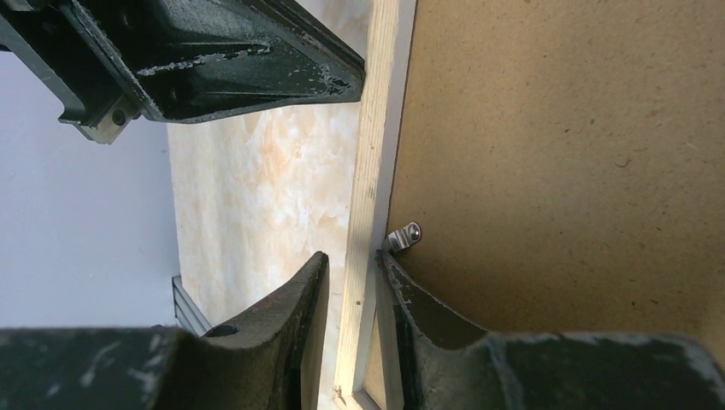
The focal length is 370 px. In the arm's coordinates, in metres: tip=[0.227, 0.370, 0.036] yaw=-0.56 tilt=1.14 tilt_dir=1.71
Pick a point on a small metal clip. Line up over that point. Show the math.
Small metal clip: pixel (403, 237)
Spot straight below the gripper: (361, 256)
Error right in the image: about 0.017 m
Error up in the image: about 0.010 m
Image right, in the arm's axes = (cos(yaw), sin(yaw)) = (cos(-0.56), sin(-0.56)) = (0.847, -0.531)
Image up, in the arm's axes = (-sin(yaw), cos(yaw)) = (0.531, 0.847)
Move = error right * image right + error up * image up = 0.017 * (0.847, -0.531) + 0.010 * (0.531, 0.847) = (0.020, -0.001) m
New position = tip + move = (0.227, 0.370) + (0.020, -0.001) = (0.247, 0.369) m
Length of the move = sqrt(0.020^2 + (-0.001)^2) = 0.02002 m
Lined up before moving (within 0.02 m)? 0.02002 >= 0.02, so no
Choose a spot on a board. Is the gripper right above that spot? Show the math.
Board: pixel (556, 154)
Spot straight below the gripper: (361, 256)
Error right in the image: about 0.073 m
Error up in the image: about 0.040 m
Image right, in the arm's axes = (cos(yaw), sin(yaw)) = (cos(-0.56), sin(-0.56)) = (0.847, -0.531)
Image up, in the arm's axes = (-sin(yaw), cos(yaw)) = (0.531, 0.847)
Move = error right * image right + error up * image up = 0.073 * (0.847, -0.531) + 0.040 * (0.531, 0.847) = (0.083, -0.005) m
New position = tip + move = (0.227, 0.370) + (0.083, -0.005) = (0.310, 0.365) m
Length of the move = sqrt(0.083^2 + (-0.005)^2) = 0.083 m
Lined up (within 0.02 m)? 0.083 >= 0.02, so no
